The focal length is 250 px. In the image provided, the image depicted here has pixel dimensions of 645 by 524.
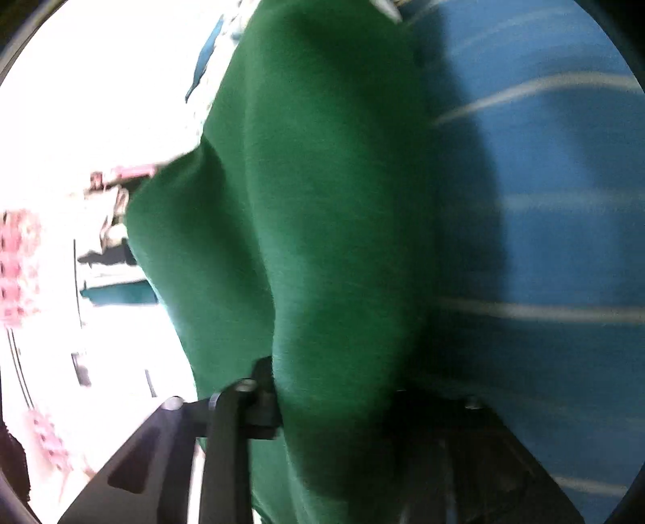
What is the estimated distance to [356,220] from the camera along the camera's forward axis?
0.216ft

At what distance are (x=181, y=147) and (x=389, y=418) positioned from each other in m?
1.657

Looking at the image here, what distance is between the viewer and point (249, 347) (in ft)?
0.441

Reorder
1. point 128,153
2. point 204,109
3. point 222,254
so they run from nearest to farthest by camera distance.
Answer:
point 222,254 < point 204,109 < point 128,153

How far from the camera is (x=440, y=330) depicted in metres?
0.083

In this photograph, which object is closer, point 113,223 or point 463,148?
point 463,148

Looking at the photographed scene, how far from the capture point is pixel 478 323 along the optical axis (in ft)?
0.234

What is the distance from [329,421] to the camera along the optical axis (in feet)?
0.228

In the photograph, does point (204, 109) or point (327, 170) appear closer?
point (327, 170)

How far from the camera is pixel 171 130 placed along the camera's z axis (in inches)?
40.06

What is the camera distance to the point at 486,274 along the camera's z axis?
6.8 centimetres

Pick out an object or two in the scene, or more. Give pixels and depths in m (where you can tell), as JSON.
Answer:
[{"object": "green cloth", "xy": [323, 202], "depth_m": 0.067}, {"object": "bed", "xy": [564, 242]}]

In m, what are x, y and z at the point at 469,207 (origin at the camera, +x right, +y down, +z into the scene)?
(0.049, -0.022, 0.070)

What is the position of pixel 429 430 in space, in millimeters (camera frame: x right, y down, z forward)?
(34, 50, 62)

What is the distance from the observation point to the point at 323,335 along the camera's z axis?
0.072 m

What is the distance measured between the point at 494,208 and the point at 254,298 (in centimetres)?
11.8

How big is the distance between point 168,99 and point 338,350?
4.409 ft

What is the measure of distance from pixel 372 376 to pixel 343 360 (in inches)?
0.42
